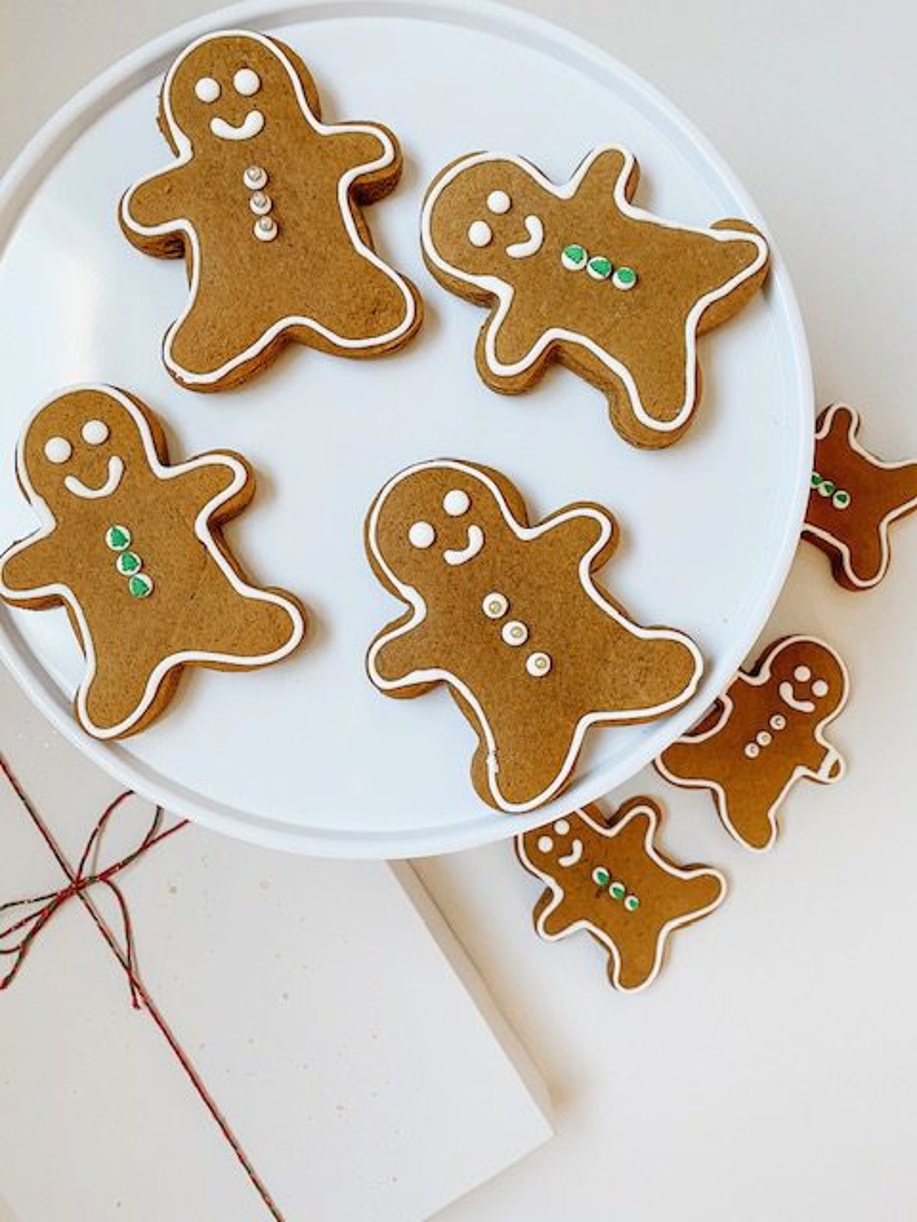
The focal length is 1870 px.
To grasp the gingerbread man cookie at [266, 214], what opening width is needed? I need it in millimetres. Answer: 75
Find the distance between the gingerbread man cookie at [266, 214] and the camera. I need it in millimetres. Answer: 528
